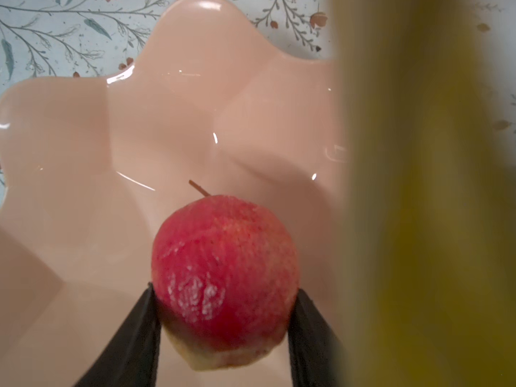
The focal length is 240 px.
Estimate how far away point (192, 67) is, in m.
0.123
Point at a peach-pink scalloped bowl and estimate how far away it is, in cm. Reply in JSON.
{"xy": [219, 112], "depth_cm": 14.0}
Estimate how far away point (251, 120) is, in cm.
13.9
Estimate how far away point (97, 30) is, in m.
0.193
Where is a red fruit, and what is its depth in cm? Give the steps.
Location: (224, 254)
Endpoints: (155, 291), (299, 270)
Size in pixels = sqrt((299 - 155)^2 + (291 - 270)^2) = 146 px
Actual size: about 5.0 cm
Depth = focal length * actual size / size in pixels = 240 * 5.0 / 146 = 8.2 cm
